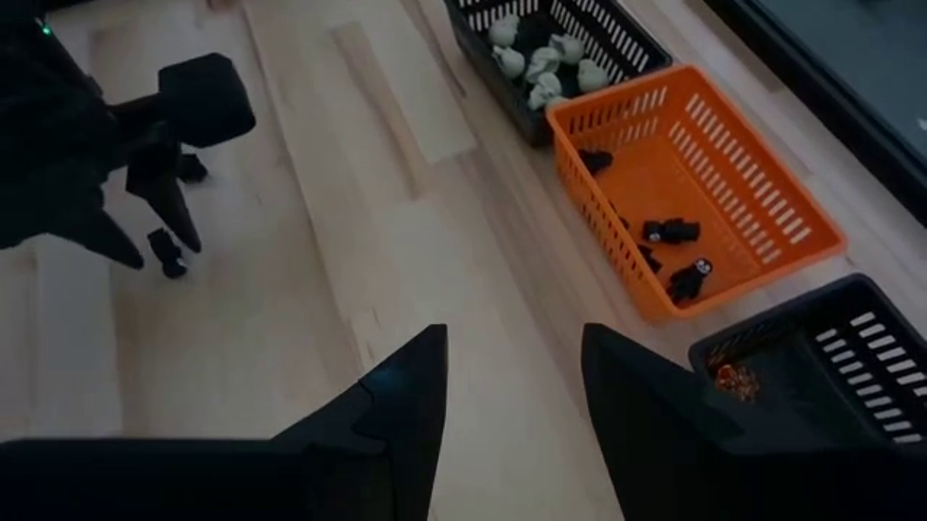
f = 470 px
fingertips to the black basket at 623,48 - 0.106 meters to the right, 0.084 meters up and 0.290 meters forward.
horizontal and vertical gripper correction for the orange basket at 697,171 - 0.153 meters to the right and 0.000 meters up.
the orange basket at 697,171 distance from viewpoint - 0.333 meters.
